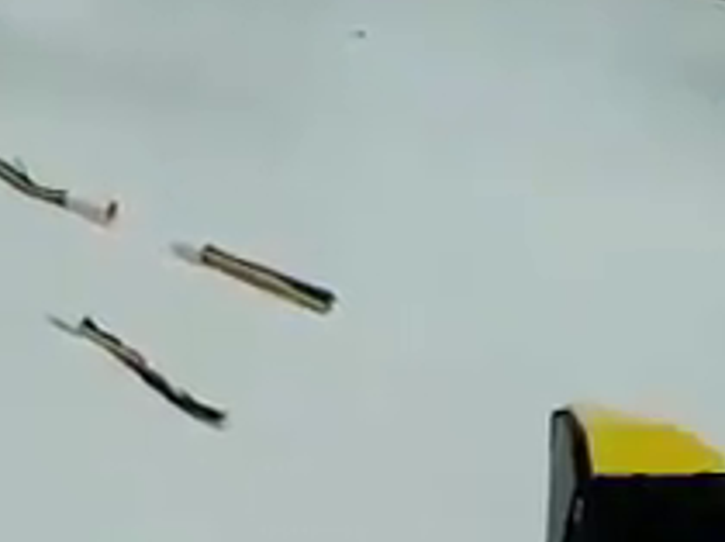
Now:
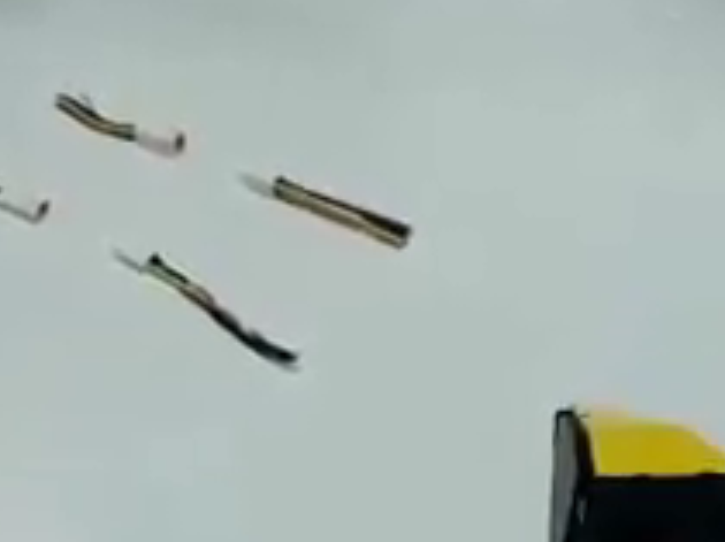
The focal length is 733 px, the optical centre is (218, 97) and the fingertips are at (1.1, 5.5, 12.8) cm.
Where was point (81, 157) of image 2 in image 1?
[13, 220]
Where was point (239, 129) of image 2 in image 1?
[169, 197]
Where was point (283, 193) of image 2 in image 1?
[211, 260]
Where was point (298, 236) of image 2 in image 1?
[226, 302]
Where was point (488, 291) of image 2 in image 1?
[413, 354]
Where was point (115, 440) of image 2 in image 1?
[50, 495]
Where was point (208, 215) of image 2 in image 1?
[138, 281]
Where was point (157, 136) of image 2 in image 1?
[89, 203]
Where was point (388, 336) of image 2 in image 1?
[318, 397]
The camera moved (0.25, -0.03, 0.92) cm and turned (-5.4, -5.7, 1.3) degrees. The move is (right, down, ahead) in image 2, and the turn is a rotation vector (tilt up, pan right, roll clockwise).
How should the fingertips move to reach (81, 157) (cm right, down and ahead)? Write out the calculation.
Same point in image 1: (13, 220)
Lens distortion: too large to triangulate
Depth ≈ 36.8 cm
Right of the camera = (x - centre x) × depth / focal length = (81 - 218) × 36.8 / 733 = -6.9 cm
Down from the camera = (y - centre y) × depth / focal length = (157 - 97) × 36.8 / 733 = 3.0 cm
Offset = (right, down, depth) - fingertips = (-6.9, 3.0, 36.8) - (1.1, 5.5, 12.8) = (-8.0, -2.5, 24.0) cm
Would the fingertips close on that exact spot? no
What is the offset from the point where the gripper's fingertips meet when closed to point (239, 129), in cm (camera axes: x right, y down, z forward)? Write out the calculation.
Same point in image 1: (169, 197)
Lens distortion: small
Corrected for the turn = (169, 197) rotated by (5.4, 5.7, -1.3) degrees = (244, 127)
Disparity in x = 244 - 239 = 5 px, too small to triangulate
Depth ≈ 38.7 cm
Right of the camera = (x - centre x) × depth / focal length = (239 - 218) × 38.7 / 733 = 1.1 cm
Down from the camera = (y - centre y) × depth / focal length = (129 - 97) × 38.7 / 733 = 1.7 cm
Offset = (right, down, depth) - fingertips = (1.1, 1.7, 38.7) - (1.1, 5.5, 12.8) = (0.0, -3.8, 25.9) cm
Would the fingertips close on that exact spot? no
